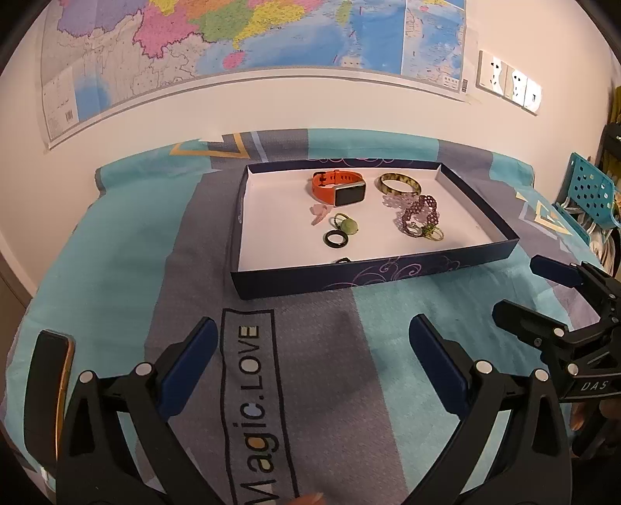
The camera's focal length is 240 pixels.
<question>In this image, which is closer: the point at [309, 349] or the point at [439, 72]?</question>
<answer>the point at [309, 349]</answer>
<question>Does the point at [451, 303] sit beyond the 7 centimetres mark from the camera? True or false?</question>
<answer>true</answer>
<question>How far does the camera sit from the point at [306, 423]?</question>
<answer>11.4 centimetres</answer>
<question>Tell me the distance from the viewpoint to the point at [261, 75].</question>
<answer>29.5 centimetres</answer>
<question>Which is farther away in this picture, the point at [292, 51] or the point at [429, 357]?</question>
<answer>the point at [292, 51]</answer>
<question>How distant is the point at [429, 357] from the point at [306, 423]?</question>
<answer>8.3 centimetres</answer>
